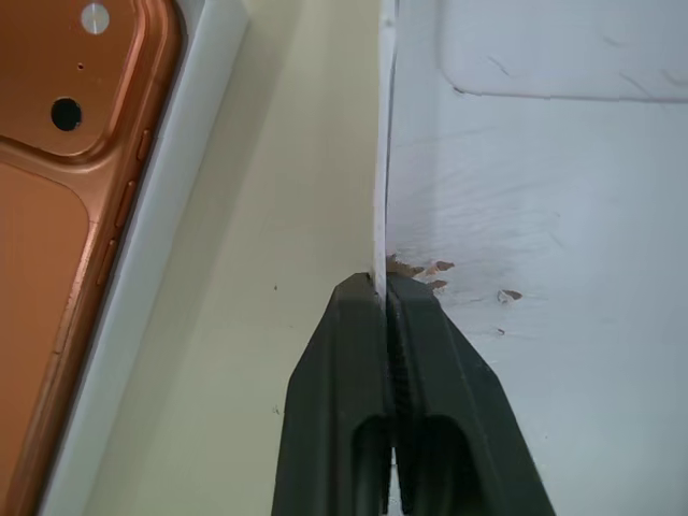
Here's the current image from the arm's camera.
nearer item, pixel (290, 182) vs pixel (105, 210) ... Pixel (105, 210).
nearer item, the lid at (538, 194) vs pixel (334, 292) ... Pixel (334, 292).
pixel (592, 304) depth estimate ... 10.6cm.
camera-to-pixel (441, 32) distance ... 10.2cm.
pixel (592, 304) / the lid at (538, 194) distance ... 3.1cm.
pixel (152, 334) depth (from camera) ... 11.7cm.
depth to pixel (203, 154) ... 11.3cm.
